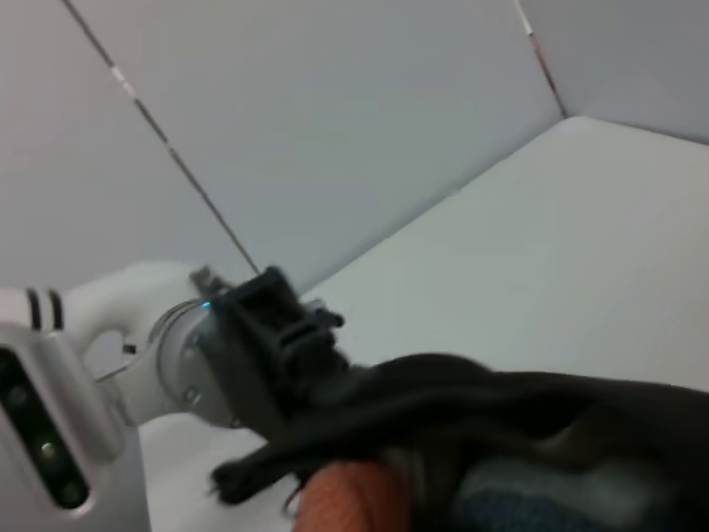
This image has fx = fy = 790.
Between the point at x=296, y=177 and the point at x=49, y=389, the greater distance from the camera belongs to the point at x=296, y=177.
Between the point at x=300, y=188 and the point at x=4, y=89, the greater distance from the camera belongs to the point at x=300, y=188.
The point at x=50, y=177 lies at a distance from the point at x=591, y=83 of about 55.5 centimetres.
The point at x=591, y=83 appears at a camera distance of 83.5 centimetres.
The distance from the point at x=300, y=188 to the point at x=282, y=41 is 15.3 centimetres.
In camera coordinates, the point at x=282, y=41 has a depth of 80.2 centimetres.
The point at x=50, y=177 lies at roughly 77.6 centimetres from the camera.
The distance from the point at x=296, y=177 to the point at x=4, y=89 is 28.7 centimetres.
